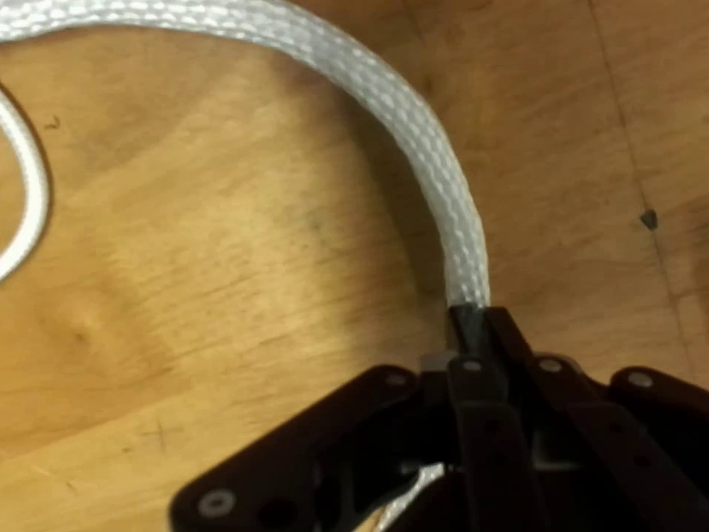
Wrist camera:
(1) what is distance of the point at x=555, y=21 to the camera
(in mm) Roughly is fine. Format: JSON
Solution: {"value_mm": 151}
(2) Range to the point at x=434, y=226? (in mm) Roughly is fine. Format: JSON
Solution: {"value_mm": 173}
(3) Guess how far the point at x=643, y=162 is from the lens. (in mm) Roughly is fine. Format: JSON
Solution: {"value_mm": 161}
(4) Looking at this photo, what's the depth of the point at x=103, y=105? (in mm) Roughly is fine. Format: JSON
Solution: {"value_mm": 169}
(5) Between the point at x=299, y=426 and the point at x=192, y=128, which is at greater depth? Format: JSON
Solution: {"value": "point at x=192, y=128"}
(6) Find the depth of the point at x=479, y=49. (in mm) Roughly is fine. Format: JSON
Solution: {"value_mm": 155}
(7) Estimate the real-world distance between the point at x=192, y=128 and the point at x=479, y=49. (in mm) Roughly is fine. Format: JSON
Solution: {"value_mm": 89}
